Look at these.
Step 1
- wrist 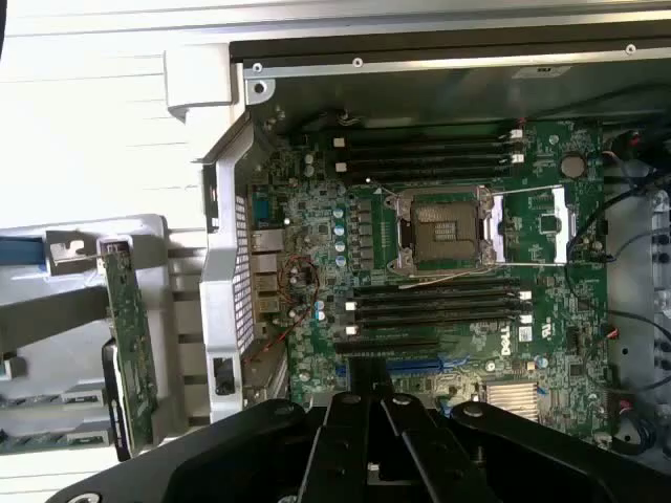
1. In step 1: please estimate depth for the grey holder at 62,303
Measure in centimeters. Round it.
Relative to the camera, the grey holder at 62,303 sits at a depth of 32 cm.
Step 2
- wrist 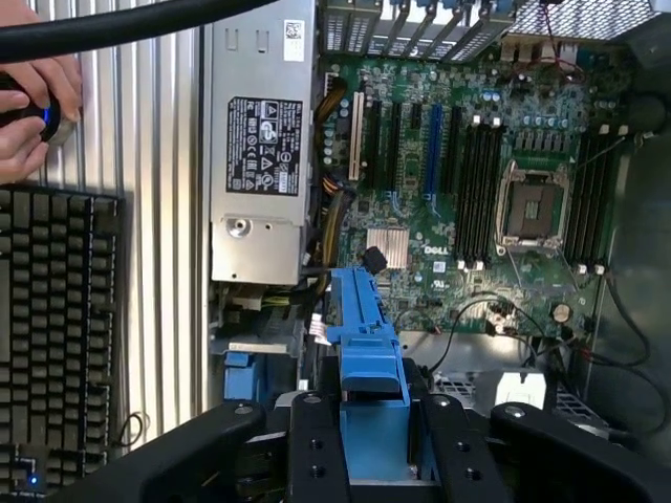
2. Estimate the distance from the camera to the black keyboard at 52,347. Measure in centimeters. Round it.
In camera coordinates, the black keyboard at 52,347 has a depth of 44 cm.
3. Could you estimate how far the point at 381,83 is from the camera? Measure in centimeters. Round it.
Looking through the camera, the point at 381,83 is about 42 cm away.
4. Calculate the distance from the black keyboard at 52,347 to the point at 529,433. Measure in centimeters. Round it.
Taking depth into account, the black keyboard at 52,347 and the point at 529,433 are 50 cm apart.
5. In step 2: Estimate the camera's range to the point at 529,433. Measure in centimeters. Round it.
The photo places the point at 529,433 at a depth of 10 cm.
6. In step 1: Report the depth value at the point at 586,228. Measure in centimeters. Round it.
The distance from the camera to the point at 586,228 is 36 cm.
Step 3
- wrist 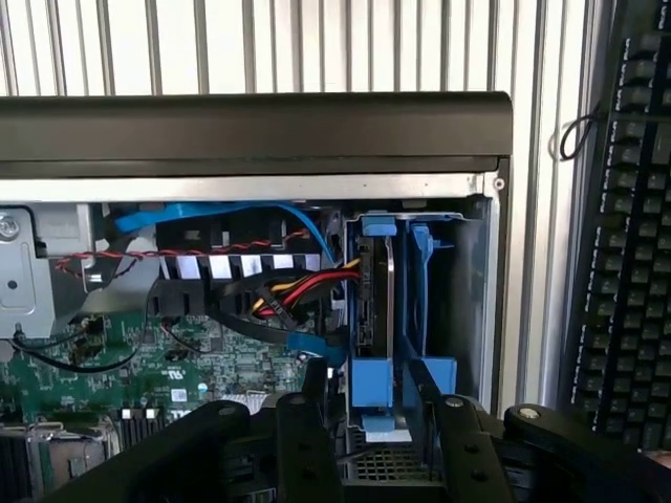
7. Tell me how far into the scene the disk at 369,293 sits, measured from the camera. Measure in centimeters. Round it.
The distance from the camera to the disk at 369,293 comes out to 22 cm.
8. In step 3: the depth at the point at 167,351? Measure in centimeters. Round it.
From the lens, the point at 167,351 is about 36 cm away.
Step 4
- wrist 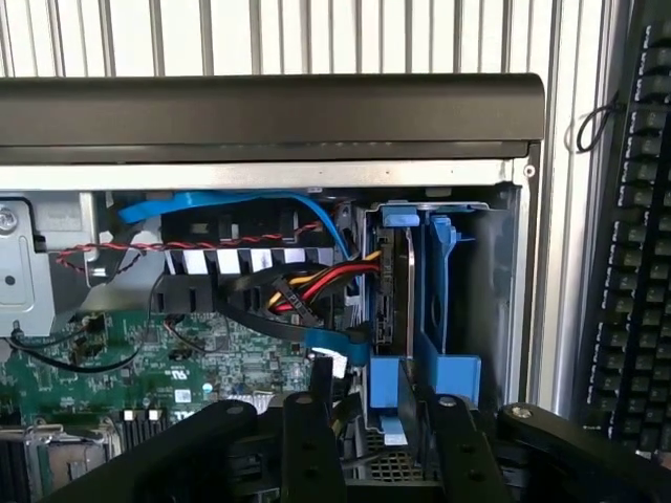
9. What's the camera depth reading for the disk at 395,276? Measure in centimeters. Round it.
In this image, the depth of the disk at 395,276 is roughly 20 cm.
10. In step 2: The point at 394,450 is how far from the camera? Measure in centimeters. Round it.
The point at 394,450 appears at a camera distance of 12 cm.
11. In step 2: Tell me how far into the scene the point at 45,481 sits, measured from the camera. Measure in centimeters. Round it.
The photo places the point at 45,481 at a depth of 48 cm.
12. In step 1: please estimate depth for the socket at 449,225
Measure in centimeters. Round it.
Looking through the camera, the socket at 449,225 is about 36 cm away.
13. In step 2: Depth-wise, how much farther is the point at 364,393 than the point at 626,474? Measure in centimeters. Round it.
Behind the point at 626,474, at a greater camera distance, sits the point at 364,393, by 4 cm.
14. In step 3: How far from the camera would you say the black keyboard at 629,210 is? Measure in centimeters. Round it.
The camera depth at the black keyboard at 629,210 is 33 cm.
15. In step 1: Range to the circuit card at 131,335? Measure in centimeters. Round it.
In camera coordinates, the circuit card at 131,335 has a depth of 32 cm.
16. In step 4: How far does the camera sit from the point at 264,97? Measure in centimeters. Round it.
Relative to the camera, the point at 264,97 sits at a depth of 17 cm.
